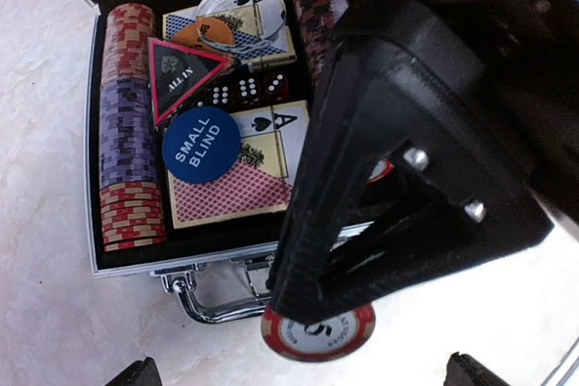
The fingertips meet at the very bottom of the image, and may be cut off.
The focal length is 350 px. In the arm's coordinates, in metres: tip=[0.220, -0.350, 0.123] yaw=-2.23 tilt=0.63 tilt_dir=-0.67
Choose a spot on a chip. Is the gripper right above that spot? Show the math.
Chip: at (325, 341)
Where the gripper would land: (300, 362)
Offset right in the picture ≈ 0.009 m
Offset up in the picture ≈ 0.008 m
Picture right, in the arm's axes = (cos(yaw), sin(yaw)) = (cos(-2.23), sin(-2.23)) = (-0.612, -0.790)
Picture up, in the arm's axes = (-sin(yaw), cos(yaw)) = (0.790, -0.612)
Move = offset right × picture right + offset up × picture up = 0.009 × (-0.612, -0.790) + 0.008 × (0.790, -0.612) = (0.001, -0.012) m
Target = tip + move = (0.220, -0.350) + (0.001, -0.012) = (0.221, -0.362) m
Length of the move = √(0.001² + (-0.012)²) = 0.012 m
Lined up (within 0.02 m)? 0.012 < 0.02, so yes
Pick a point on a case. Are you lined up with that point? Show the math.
Case: at (242, 241)
Where the gripper would land: (300, 362)
Offset right in the picture ≈ -0.030 m
Offset up in the picture ≈ 0.050 m
Picture right, in the arm's axes = (cos(yaw), sin(yaw)) = (cos(-2.23), sin(-2.23)) = (-0.612, -0.790)
Picture up, in the arm's axes = (-sin(yaw), cos(yaw)) = (0.790, -0.612)
Move = offset right × picture right + offset up × picture up = -0.030 × (-0.612, -0.790) + 0.050 × (0.790, -0.612) = (0.058, -0.007) m
Target = tip + move = (0.220, -0.350) + (0.058, -0.007) = (0.278, -0.357) m
Length of the move = √(0.058² + (-0.007)²) = 0.058 m
Lined up (within 0.02 m)? 0.058 ≥ 0.02, so no
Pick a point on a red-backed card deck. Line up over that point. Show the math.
Red-backed card deck: at (255, 188)
Where the gripper would land: (300, 362)
Offset right in the picture ≈ -0.023 m
Offset up in the picture ≈ 0.081 m
Picture right, in the arm's axes = (cos(yaw), sin(yaw)) = (cos(-2.23), sin(-2.23)) = (-0.612, -0.790)
Picture up, in the arm's axes = (-sin(yaw), cos(yaw)) = (0.790, -0.612)
Move = offset right × picture right + offset up × picture up = -0.023 × (-0.612, -0.790) + 0.081 × (0.790, -0.612) = (0.078, -0.031) m
Target = tip + move = (0.220, -0.350) + (0.078, -0.031) = (0.298, -0.381) m
Length of the move = √(0.078² + (-0.031)²) = 0.084 m
Lined up already (within 0.02 m)? 0.084 ≥ 0.02, so no
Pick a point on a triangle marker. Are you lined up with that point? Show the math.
Triangle marker: at (182, 68)
Where the gripper would land: (300, 362)
Offset right in the picture ≈ -0.069 m
Offset up in the picture ≈ 0.156 m
Picture right, in the arm's axes = (cos(yaw), sin(yaw)) = (cos(-2.23), sin(-2.23)) = (-0.612, -0.790)
Picture up, in the arm's axes = (-sin(yaw), cos(yaw)) = (0.790, -0.612)
Move = offset right × picture right + offset up × picture up = -0.069 × (-0.612, -0.790) + 0.156 × (0.790, -0.612) = (0.165, -0.041) m
Target = tip + move = (0.220, -0.350) + (0.165, -0.041) = (0.385, -0.391) m
Length of the move = √(0.165² + (-0.041)²) = 0.170 m
Lined up (within 0.02 m)? 0.170 ≥ 0.02, so no
